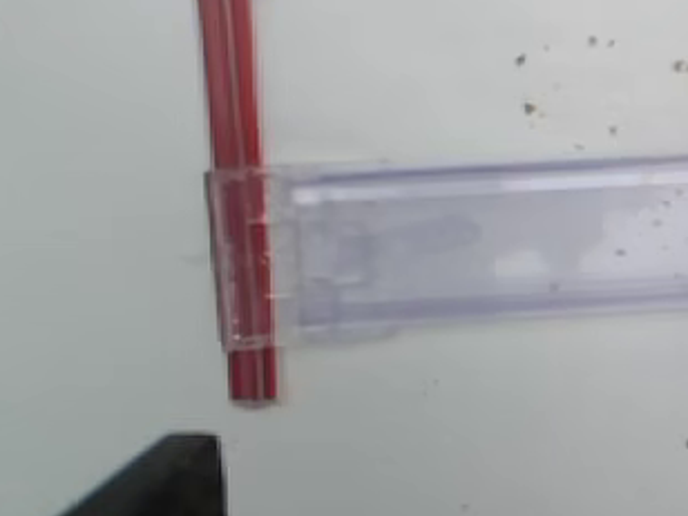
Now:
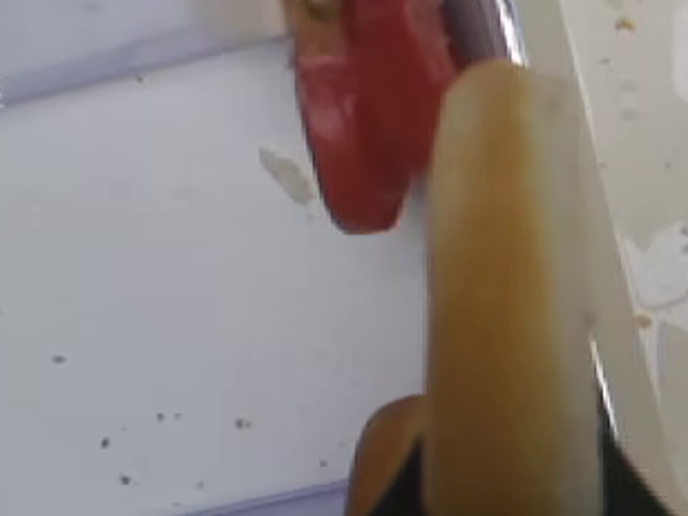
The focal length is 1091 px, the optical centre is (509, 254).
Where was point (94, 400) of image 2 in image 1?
[526, 7]
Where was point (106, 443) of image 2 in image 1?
[520, 61]
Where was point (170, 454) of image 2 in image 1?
[594, 86]
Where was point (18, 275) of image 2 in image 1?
out of view
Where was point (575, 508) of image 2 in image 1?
on the gripper
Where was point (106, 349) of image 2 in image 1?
out of view
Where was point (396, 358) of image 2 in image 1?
out of view
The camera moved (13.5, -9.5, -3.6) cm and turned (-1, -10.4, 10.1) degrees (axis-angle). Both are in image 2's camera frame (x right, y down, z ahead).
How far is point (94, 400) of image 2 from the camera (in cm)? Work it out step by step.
Same point in image 1: (526, 7)
Lens distortion: small
Without the rotation = (526, 7) rotated by (1, 10.4, -10.1) degrees = (680, -34)
Disparity in x = 680 - 94 = 586 px
Pixels from centre = 680 - 509 = 171 px
Depth = (focal length * move right - pixels from centre * move ahead) / disparity = (1091 * 13.5 - 171 * (-3.6)) / 586 = (14728.5 - (-615.6)) / 586 = 15344.1 / 586 = 26.2 cm
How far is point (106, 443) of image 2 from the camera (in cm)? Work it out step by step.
Same point in image 1: (520, 61)
Lens distortion: small
Without the rotation = (520, 61) rotated by (1, 10.4, -10.1) degrees = (683, 22)
Disparity in x = 683 - 106 = 577 px
Pixels from centre = 683 - 509 = 174 px
Depth = (focal length * move right - pixels from centre * move ahead) / disparity = (1091 * 13.5 - 174 * (-3.6)) / 577 = (14728.5 - (-626.4)) / 577 = 15354.9 / 577 = 26.6 cm
